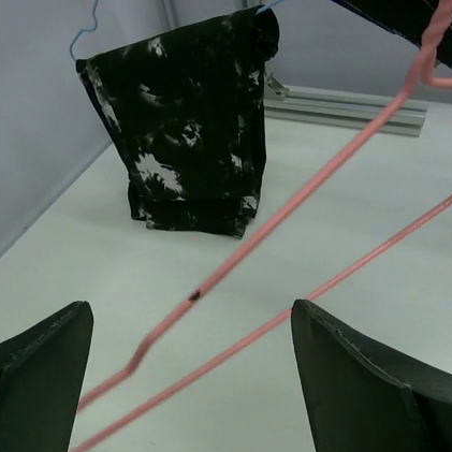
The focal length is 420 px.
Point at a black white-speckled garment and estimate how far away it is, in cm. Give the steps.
Position in the image: (187, 118)
Endpoints: (172, 30), (239, 237)
Span in the image = √((239 - 172)² + (237 - 30)²) = 218 px
Actual span ≈ 29.8 cm
Distance from the camera = focal length · actual span / span in the image = 420 · 29.8 / 218 = 57.4 cm
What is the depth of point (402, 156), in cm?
69.3
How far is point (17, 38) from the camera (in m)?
0.68
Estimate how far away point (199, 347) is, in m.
0.55
